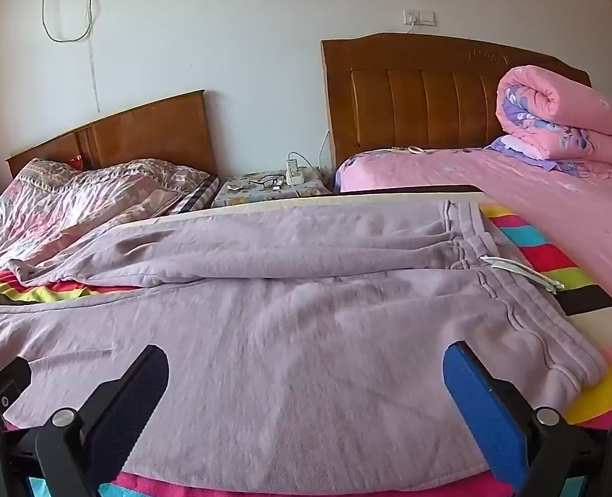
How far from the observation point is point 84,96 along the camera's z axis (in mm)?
1455

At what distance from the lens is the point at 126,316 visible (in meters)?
0.35

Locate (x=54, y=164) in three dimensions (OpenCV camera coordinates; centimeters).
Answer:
(-146.4, -50.0, 145.6)

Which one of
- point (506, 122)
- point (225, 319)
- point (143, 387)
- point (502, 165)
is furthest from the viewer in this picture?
point (506, 122)

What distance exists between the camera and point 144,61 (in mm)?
1409

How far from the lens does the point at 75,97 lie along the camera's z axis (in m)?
1.45

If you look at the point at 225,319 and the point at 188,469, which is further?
the point at 225,319

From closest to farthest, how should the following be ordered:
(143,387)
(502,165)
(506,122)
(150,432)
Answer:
(143,387) < (150,432) < (502,165) < (506,122)

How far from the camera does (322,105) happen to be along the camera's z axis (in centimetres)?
157.7

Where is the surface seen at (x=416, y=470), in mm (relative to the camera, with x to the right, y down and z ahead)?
(71, 141, 167)

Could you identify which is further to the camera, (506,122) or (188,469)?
(506,122)

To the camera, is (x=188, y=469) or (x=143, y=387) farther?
(x=188, y=469)

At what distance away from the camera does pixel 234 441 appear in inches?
8.17

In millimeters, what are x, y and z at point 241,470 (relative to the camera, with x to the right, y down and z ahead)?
(-45, 151, 184)

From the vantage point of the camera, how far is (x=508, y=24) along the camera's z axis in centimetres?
131.6

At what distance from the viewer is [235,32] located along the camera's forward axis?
1.38 metres

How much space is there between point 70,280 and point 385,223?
21.48 inches

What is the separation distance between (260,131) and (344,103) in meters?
0.46

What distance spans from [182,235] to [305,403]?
411 mm

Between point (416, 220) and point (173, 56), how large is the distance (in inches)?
62.60

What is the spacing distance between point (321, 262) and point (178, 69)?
159.1 cm

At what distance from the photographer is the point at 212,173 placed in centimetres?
168.3

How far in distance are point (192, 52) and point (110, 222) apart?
3.208ft
